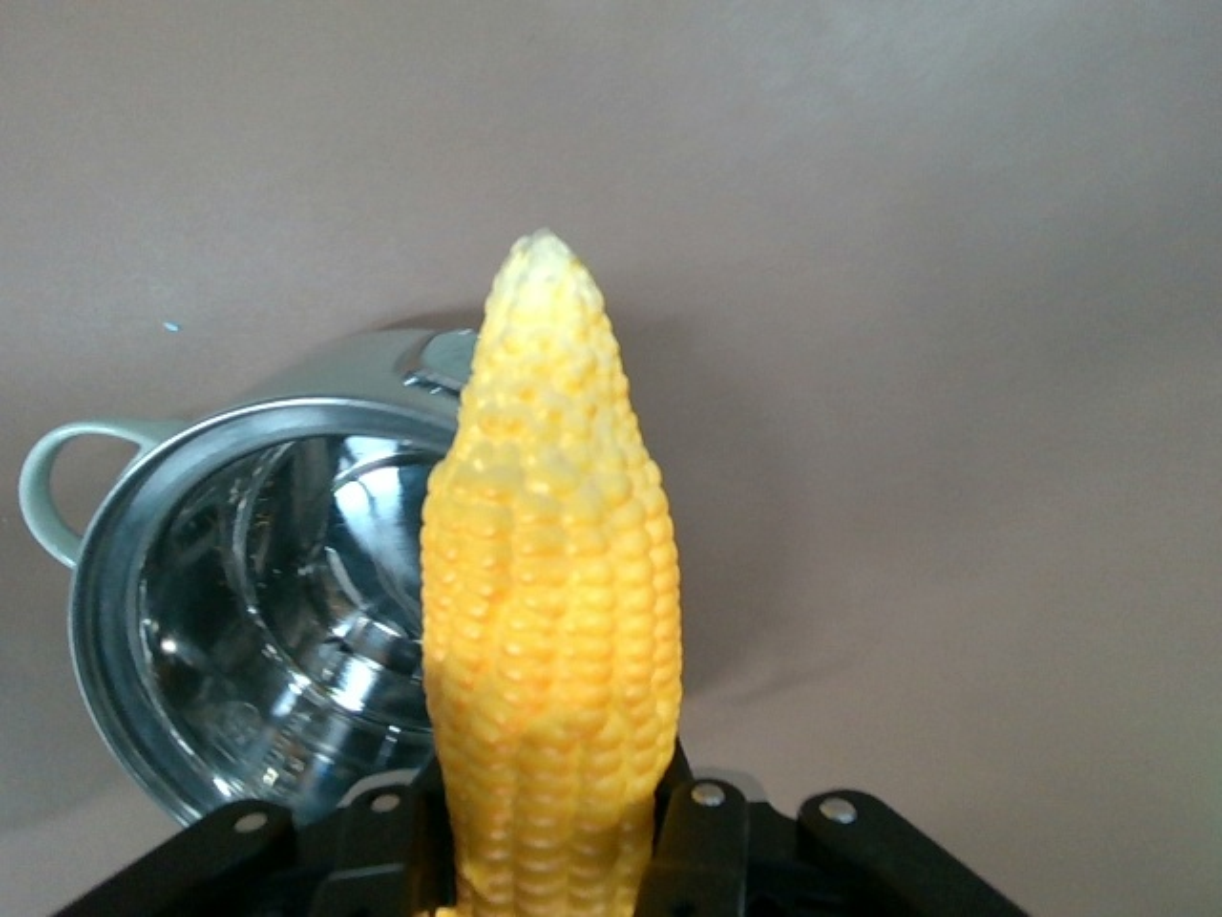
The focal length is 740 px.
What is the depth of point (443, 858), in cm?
12.3
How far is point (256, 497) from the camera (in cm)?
33.6
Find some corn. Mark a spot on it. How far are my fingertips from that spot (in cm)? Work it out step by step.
Where the fingertips would meet: at (567, 730), depth ≈ 16.4 cm
Corn: at (548, 562), depth ≈ 10.7 cm
Ahead = object depth − fingertip depth = 10.7 − 16.4 = -5.7 cm
Right of the fingertips ≈ 0.1 cm
Down from the fingertips ≈ -4.5 cm
Straight-line distance = √(ahead² + right² + down²) = √((-5.7)² + 0.1² + (-4.5)²) = 7.3 cm
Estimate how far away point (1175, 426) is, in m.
0.376
